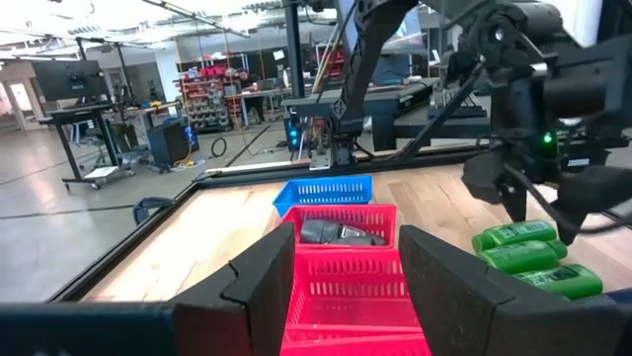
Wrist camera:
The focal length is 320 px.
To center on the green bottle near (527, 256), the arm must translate right.
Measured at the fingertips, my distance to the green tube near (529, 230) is 37 centimetres.
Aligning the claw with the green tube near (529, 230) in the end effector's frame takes 24 centimetres to the right and 13 centimetres down.
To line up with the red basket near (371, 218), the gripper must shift right.
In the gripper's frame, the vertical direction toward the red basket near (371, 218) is down.
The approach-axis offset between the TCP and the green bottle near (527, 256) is 21 centimetres.
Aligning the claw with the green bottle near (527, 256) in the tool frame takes 22 centimetres to the right and 14 centimetres down.
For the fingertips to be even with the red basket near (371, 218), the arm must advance 33 centimetres.
